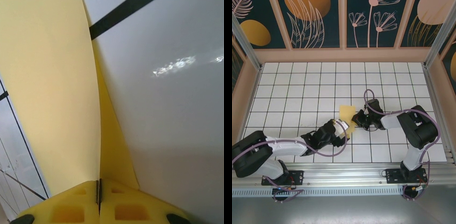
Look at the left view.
Prompt: quick check: the surface at [137, 102] or the sheet near [47, 91] closer to cam?
Response: The surface at [137, 102], by the look of it.

Prompt: quick q: the surface at [72, 16] farther from cam than the surface at [173, 39]?
Response: yep

Prompt: Which would the camera see as farther away: the surface at [64, 151] or the surface at [127, 116]?
Response: That would be the surface at [64, 151].

Prompt: How far do you reckon the surface at [72, 16] is from the sheet near [47, 91]?
Response: They're about 44 millimetres apart.

